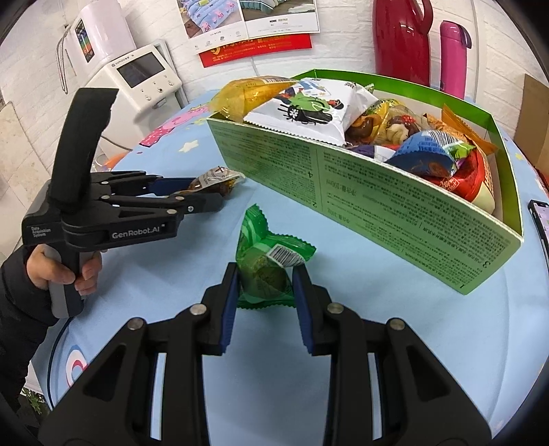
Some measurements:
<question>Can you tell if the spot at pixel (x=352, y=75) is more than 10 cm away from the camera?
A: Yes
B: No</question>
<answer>A: Yes</answer>
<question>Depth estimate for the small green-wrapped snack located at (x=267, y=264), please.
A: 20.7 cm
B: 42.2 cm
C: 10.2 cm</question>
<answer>C: 10.2 cm</answer>
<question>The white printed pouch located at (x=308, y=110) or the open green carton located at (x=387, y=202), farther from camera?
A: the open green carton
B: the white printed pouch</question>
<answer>B: the white printed pouch</answer>
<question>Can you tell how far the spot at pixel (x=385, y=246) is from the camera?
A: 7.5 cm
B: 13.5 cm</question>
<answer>B: 13.5 cm</answer>
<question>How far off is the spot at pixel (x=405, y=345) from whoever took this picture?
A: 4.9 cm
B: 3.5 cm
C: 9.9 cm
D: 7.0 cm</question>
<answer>A: 4.9 cm</answer>
